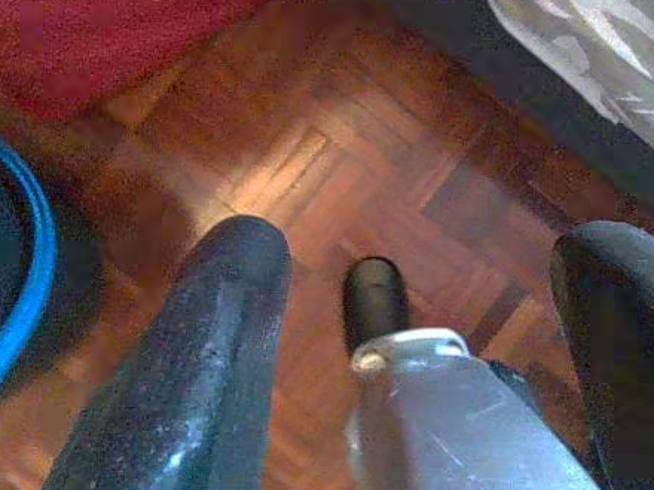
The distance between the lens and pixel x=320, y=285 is 64.8 cm.
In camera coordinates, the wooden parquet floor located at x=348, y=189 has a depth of 64.4 cm.
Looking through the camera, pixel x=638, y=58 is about 35.8 cm away.
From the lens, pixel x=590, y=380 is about 9.0 cm away.
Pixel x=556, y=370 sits 64.2 cm from the camera.
